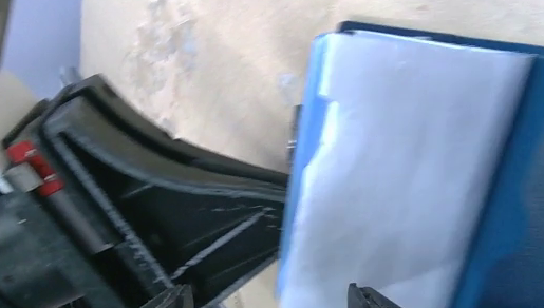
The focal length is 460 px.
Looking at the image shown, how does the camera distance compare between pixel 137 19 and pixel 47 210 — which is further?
pixel 137 19

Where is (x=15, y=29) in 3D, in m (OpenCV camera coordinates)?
(-0.281, -0.136, 0.513)

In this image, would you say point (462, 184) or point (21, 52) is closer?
point (462, 184)

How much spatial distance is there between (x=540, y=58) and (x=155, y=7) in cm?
28.6

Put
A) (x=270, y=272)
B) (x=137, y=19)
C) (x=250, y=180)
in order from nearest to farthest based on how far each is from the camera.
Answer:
(x=250, y=180) < (x=270, y=272) < (x=137, y=19)

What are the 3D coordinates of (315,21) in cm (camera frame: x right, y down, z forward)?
(2.0, -6.1, 21.9)

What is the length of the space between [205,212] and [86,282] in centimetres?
5.3

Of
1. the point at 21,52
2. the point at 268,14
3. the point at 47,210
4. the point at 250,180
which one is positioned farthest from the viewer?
the point at 21,52

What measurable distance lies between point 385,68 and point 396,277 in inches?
2.89

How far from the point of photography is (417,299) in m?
0.162

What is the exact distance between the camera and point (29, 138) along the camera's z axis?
15.2 centimetres

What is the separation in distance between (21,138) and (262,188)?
0.090 m

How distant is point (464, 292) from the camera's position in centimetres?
16.4

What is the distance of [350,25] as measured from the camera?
0.202m

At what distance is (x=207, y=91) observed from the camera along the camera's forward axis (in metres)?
0.309

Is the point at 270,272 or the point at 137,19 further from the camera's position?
the point at 137,19

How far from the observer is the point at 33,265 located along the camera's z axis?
0.175 metres

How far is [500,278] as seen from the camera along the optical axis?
152 millimetres

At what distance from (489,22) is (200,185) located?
11.6 cm

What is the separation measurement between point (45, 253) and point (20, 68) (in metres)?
0.453

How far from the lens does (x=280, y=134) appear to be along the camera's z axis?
252 mm

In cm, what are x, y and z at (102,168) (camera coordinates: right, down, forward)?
(-6.1, 0.5, 16.7)

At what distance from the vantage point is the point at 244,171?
0.196m
